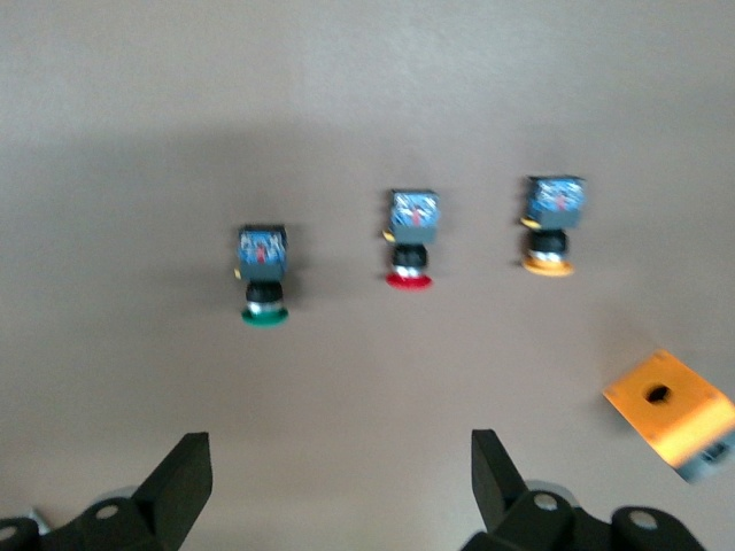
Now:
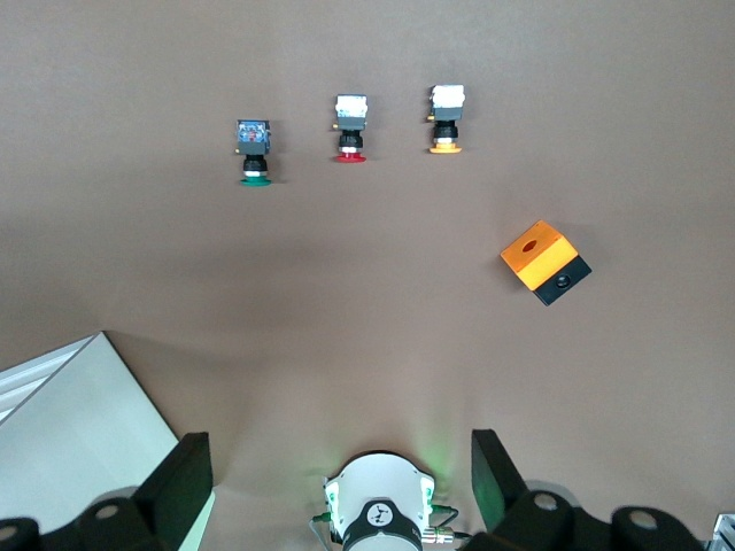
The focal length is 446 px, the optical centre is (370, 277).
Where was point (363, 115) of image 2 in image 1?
[432, 223]
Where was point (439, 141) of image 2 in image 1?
[539, 257]
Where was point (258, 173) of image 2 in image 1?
[269, 306]
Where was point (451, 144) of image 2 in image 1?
[559, 262]
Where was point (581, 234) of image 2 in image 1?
[717, 364]
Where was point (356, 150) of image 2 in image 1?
[418, 271]
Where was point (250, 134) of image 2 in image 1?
[259, 253]
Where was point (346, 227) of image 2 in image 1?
[393, 366]
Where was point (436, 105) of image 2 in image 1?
[541, 207]
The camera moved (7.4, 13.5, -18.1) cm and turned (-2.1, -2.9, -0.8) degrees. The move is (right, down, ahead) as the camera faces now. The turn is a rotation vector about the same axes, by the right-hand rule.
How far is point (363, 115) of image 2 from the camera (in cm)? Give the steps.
Same point in image 1: (432, 223)
Lens distortion: small
With the camera's turn undone = (432, 223) rotated by (2.1, 2.9, 0.8) degrees = (456, 207)
Disparity in x = 456 - 363 = 93 px
Pixels from centre = 456 - 370 = 86 px
Depth = (focal length * move right - pixels from centre * move ahead) / disparity = (446 * 7.4 - 86 * (-18.1)) / 93 = (3300.4 - (-1556.6)) / 93 = 4857 / 93 = 52.2 cm
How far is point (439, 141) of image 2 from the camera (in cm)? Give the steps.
Same point in image 1: (539, 257)
Lens distortion: small
With the camera's turn undone = (539, 257) rotated by (2.1, 2.9, 0.8) degrees = (566, 243)
Disparity in x = 566 - 439 = 127 px
Pixels from centre = 566 - 370 = 196 px
Depth = (focal length * move right - pixels from centre * move ahead) / disparity = (446 * 7.4 - 196 * (-18.1)) / 127 = (3300.4 - (-3547.6)) / 127 = 6848 / 127 = 53.9 cm
